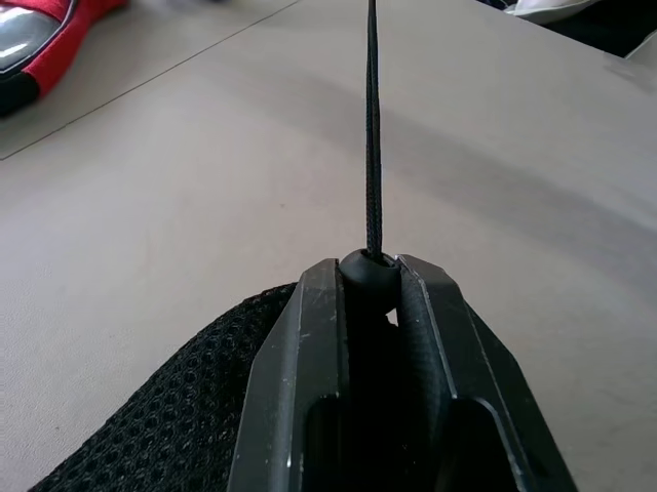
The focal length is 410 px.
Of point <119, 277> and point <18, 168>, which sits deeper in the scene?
Point <18, 168>.
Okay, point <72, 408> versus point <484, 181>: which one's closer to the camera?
Point <72, 408>.
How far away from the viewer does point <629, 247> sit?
~22.8 centimetres.
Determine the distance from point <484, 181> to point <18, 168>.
~24.8 centimetres.
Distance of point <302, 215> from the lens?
~20.0 centimetres.
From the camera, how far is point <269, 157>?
~22.7 centimetres.
